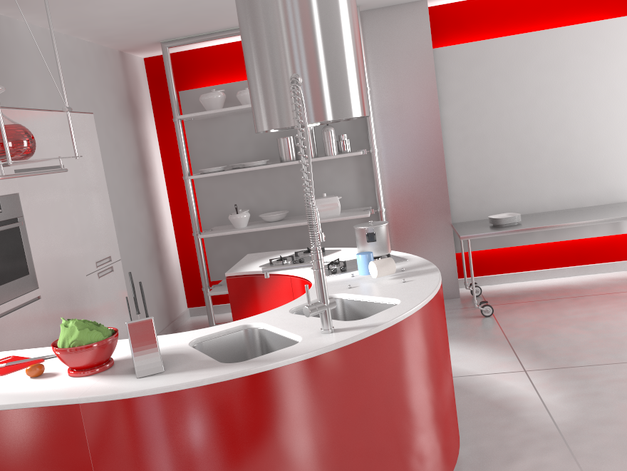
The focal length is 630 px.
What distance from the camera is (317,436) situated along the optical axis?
2103mm

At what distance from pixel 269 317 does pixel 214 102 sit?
10.5ft

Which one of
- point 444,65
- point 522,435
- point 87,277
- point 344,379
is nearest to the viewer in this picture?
point 344,379

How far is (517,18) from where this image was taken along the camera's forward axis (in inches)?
222

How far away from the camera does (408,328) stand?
2.38 meters

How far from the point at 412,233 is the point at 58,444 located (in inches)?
163

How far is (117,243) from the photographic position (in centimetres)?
504

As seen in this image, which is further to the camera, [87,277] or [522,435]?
[87,277]

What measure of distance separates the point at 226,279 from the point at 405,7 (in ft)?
10.00

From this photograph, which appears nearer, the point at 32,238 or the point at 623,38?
the point at 32,238

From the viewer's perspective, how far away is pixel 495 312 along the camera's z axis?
514 cm

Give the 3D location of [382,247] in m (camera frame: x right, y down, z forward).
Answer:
(0.36, 0.07, 3.33)

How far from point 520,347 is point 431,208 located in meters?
1.69

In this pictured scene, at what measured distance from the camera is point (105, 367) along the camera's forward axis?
217 cm

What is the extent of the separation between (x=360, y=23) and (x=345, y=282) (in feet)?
9.62

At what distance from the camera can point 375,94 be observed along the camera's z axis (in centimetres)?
553

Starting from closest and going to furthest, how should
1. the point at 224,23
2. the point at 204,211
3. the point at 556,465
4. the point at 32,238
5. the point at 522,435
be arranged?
the point at 556,465
the point at 522,435
the point at 32,238
the point at 224,23
the point at 204,211

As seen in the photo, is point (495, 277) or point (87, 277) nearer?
point (87, 277)

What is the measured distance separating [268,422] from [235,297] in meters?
1.73

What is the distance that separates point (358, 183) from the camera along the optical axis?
5.74m

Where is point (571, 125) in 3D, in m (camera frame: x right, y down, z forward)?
(2.20, -0.94, 5.45)

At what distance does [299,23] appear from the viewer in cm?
313

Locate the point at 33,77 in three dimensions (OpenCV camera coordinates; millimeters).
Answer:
(-1841, -1036, 4110)
